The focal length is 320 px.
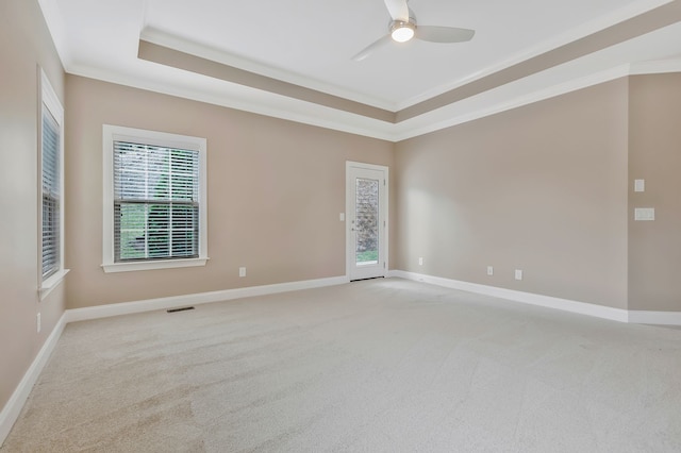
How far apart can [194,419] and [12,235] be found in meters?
1.45

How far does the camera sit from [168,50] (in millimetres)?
3361

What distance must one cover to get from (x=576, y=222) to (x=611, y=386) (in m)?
2.20

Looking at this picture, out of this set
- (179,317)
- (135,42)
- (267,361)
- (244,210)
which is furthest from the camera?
(244,210)

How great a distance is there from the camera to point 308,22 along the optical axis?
9.98ft

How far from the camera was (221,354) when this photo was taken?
2.58m

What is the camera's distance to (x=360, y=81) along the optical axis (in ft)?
14.2

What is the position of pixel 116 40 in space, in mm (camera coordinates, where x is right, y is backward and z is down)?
(-2019, -2904, -1673)

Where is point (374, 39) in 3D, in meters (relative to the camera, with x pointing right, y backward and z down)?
(0.35, -3.35, -1.94)

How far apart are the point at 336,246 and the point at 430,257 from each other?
1.58 m

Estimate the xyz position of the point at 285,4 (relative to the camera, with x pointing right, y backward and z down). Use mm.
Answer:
(-474, -2785, -1917)

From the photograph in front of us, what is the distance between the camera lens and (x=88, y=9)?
2.47m

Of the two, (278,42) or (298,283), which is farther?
(298,283)

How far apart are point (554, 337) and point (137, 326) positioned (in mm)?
3974

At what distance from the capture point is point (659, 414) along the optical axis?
1783 mm

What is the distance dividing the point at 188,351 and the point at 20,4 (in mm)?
2550

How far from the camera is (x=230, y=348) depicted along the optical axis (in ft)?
8.86

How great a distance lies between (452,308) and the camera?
387 centimetres

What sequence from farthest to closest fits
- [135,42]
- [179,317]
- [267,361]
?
[179,317] → [135,42] → [267,361]

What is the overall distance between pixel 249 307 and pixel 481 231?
336 centimetres

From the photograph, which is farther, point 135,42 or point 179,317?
point 179,317

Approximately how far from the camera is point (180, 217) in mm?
3969
